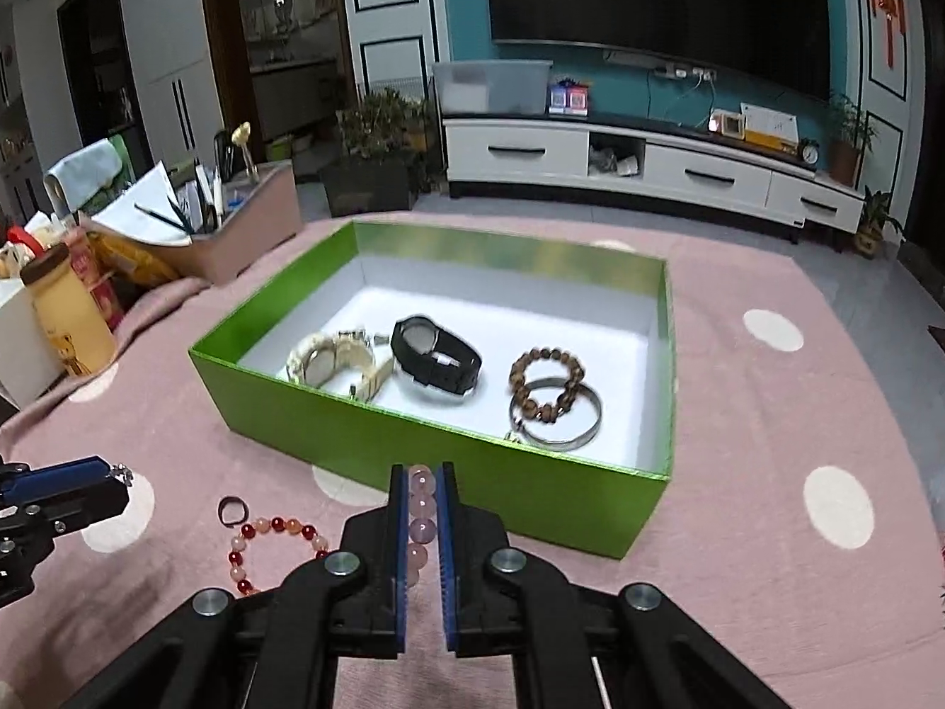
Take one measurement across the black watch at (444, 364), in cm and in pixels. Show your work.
Real size ≈ 6.9 cm
Edges: (393, 331), (475, 384)
Size in pixels = √((475 − 393)² + (384 − 331)²) = 98 px
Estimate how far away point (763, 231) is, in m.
1.45
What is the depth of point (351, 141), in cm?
182.2
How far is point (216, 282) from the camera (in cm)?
47.6
